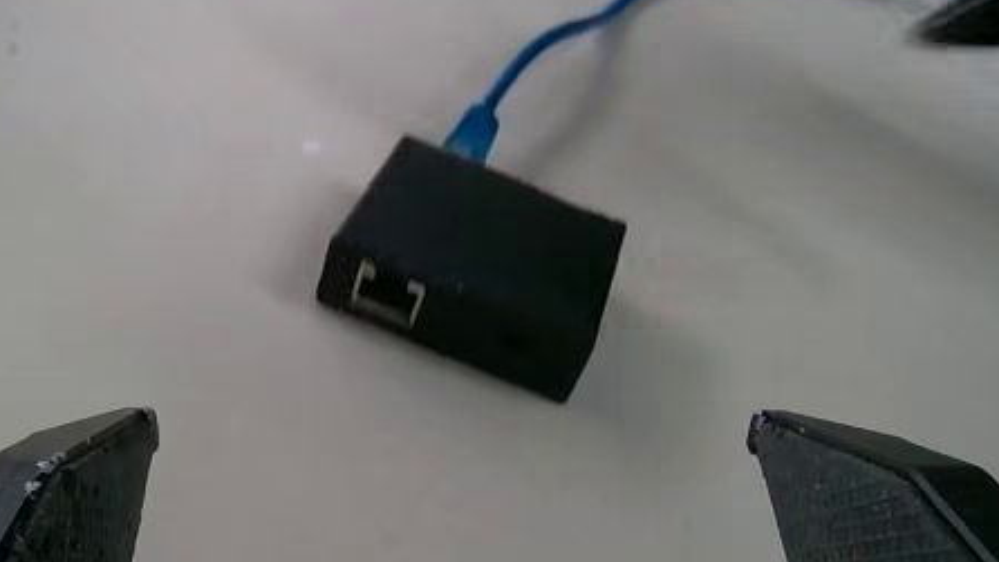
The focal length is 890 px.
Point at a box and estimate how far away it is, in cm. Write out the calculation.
Position in the image: (475, 265)
Edge pixels: (350, 213), (602, 318)
Apparent span = sqrt((602 - 350)^2 + (318 - 213)^2) = 273 px
Actual span ≈ 5.5 cm
Depth = focal length * actual span / apparent span = 890 * 5.5 / 273 = 17.9 cm
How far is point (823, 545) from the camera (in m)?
0.086
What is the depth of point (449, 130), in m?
0.236
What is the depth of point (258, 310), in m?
0.177
